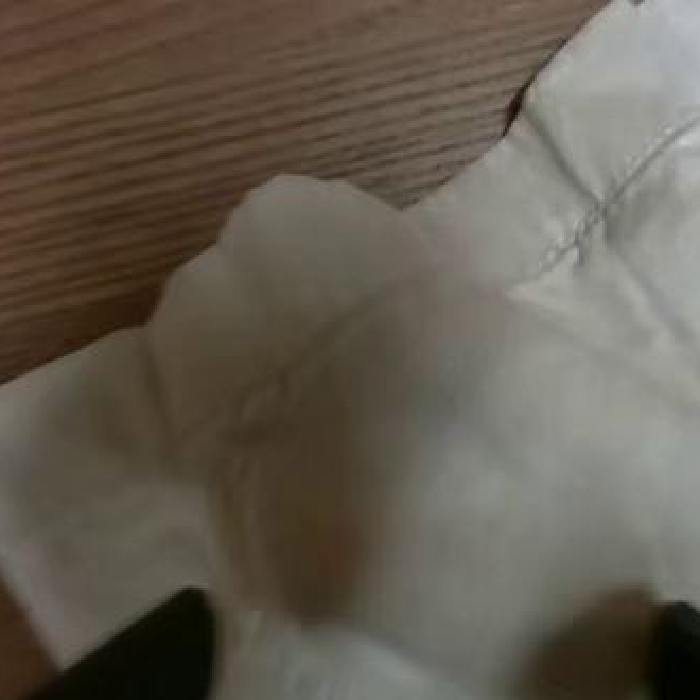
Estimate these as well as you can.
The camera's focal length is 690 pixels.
How far left or right of the fingertips is the fabric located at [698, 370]? Use m. -> Around 0.053 metres to the right.
how far in front of the tool tip is the fabric, along the approach
Use m. -> Around 0.055 metres to go.
